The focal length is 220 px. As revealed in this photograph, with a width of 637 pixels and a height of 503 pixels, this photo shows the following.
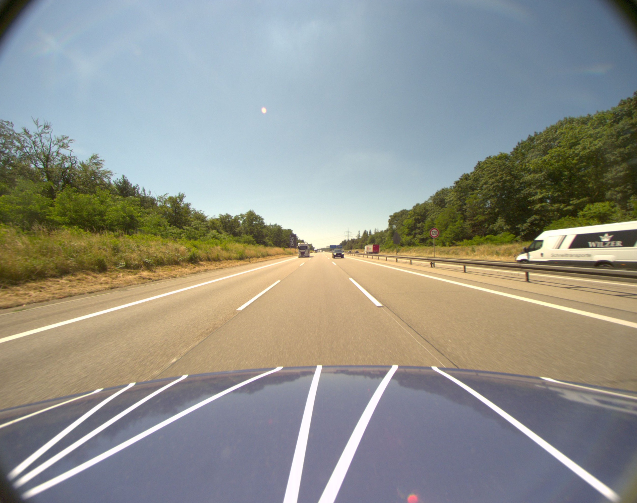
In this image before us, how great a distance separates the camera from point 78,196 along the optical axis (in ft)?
65.1

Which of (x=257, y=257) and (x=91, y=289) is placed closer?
(x=91, y=289)

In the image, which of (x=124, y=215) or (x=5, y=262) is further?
(x=124, y=215)

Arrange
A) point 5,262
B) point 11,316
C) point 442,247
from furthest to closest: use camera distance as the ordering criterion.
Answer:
point 442,247, point 5,262, point 11,316

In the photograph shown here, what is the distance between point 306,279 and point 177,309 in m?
7.26

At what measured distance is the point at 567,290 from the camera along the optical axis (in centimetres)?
791

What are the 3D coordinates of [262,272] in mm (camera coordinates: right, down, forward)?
(-4764, 1506, 18464)

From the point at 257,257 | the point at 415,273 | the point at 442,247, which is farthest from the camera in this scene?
the point at 442,247

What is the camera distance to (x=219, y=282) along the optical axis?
13573 mm

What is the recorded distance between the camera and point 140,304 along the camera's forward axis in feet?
26.1

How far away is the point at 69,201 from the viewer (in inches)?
783

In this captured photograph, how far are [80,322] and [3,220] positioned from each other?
67.6 ft

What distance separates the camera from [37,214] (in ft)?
58.9

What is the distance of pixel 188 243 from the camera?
73.8 ft

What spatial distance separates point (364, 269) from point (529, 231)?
4703cm

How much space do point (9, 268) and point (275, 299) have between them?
1057 centimetres

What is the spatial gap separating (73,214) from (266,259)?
24766mm

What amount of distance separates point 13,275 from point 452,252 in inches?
2288

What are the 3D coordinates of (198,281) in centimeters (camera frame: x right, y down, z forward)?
(-744, 169, 1368)

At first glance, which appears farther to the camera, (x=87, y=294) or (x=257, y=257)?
(x=257, y=257)

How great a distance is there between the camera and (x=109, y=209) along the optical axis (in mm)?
22503

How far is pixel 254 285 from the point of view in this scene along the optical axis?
11327 millimetres

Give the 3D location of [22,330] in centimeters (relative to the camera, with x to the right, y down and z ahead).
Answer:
(-713, 183, 536)
